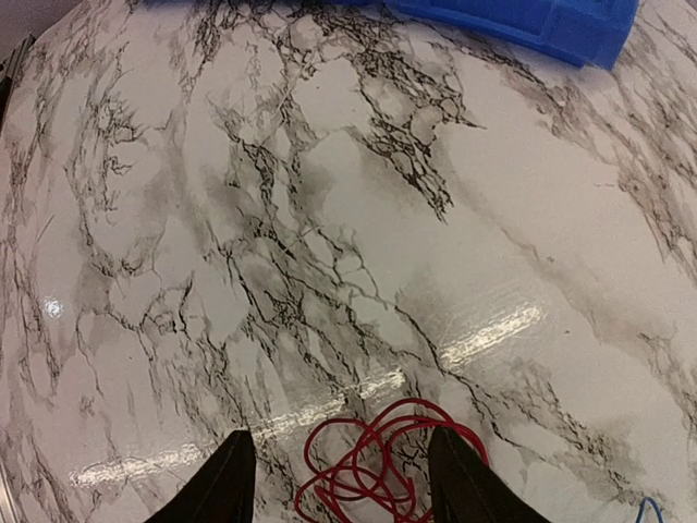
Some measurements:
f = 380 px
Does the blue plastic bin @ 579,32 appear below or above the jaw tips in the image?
above
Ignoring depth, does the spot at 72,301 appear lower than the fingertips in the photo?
no
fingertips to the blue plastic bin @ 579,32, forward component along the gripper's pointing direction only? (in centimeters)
11.2 centimeters
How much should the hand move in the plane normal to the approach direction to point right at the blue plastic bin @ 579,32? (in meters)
0.121 meters to the right, then 0.130 meters up
